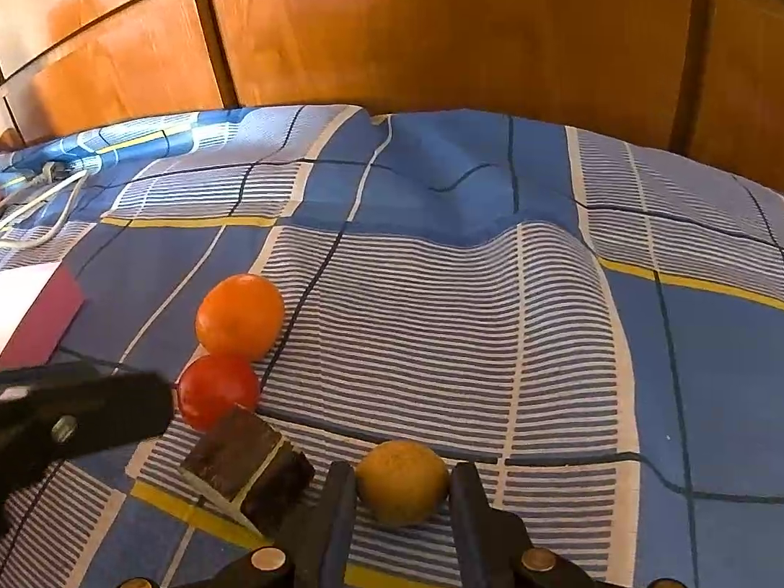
Prompt: Turned a quarter turn counterclockwise, would the yellow fruit at (402, 480) sit above the orange fruit at (239, 314) in the picture?
Response: yes

Prompt: If this picture were rotated 90 degrees counterclockwise, which of the red fruit at (217, 390) or the yellow fruit at (402, 480) would be further left?
Response: the red fruit

Prompt: Suppose the picture is drawn on a screen starting at its top row. Which shows up first, the orange fruit at (239, 314) or the yellow fruit at (402, 480)?
Response: the orange fruit

